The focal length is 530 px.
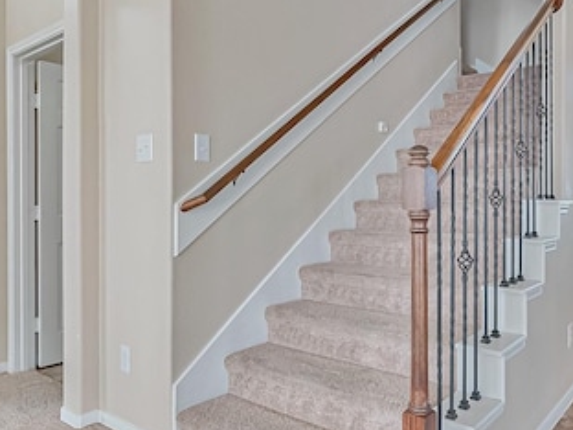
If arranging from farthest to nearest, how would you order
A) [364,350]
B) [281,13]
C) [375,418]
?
[281,13]
[364,350]
[375,418]

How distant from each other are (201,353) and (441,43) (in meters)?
3.10

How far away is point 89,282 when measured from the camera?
2696mm

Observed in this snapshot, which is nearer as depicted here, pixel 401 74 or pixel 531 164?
pixel 531 164

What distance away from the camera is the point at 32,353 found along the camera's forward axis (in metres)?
3.64

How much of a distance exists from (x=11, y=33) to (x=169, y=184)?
204 centimetres

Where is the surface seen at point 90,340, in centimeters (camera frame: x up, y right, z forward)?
(-61, -95, 271)

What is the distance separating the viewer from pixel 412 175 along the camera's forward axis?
60.6 inches

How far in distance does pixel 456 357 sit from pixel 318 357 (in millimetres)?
683

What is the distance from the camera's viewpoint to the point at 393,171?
3622 mm

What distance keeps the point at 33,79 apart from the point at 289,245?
6.84 ft

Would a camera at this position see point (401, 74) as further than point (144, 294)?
Yes

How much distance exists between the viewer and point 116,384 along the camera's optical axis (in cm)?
264

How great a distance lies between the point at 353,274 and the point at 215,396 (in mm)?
875

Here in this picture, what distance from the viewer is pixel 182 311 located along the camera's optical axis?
7.72ft

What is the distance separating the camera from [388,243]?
9.33 feet

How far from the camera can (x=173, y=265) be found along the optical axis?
2292 millimetres

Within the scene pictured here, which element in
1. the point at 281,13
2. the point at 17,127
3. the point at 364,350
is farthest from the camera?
the point at 17,127

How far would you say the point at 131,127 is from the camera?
249 cm

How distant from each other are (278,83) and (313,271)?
1019mm

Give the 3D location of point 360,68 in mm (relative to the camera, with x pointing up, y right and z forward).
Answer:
(915, 472, 3246)

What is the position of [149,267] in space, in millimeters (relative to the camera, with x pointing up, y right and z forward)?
(-227, -595, 2398)

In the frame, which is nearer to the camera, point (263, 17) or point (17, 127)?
point (263, 17)
